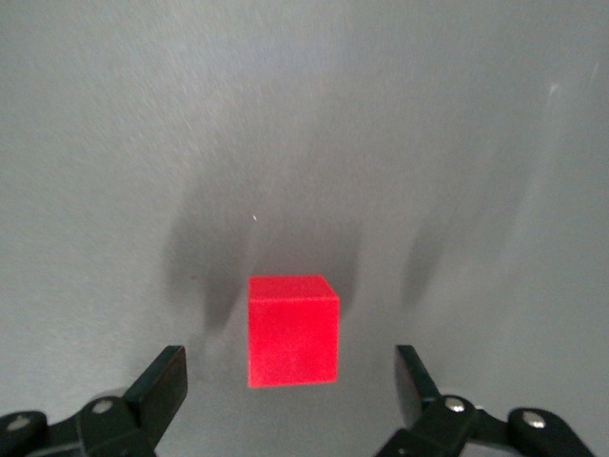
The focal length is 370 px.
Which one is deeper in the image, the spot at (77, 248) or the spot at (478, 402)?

the spot at (478, 402)

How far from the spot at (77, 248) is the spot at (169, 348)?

2.4 in

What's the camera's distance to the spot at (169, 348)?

5.7 in

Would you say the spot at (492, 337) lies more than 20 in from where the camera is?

nope

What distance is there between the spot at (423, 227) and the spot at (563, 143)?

3.4 in

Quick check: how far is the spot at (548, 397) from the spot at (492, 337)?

2.1 in

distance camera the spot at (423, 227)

7.1 in

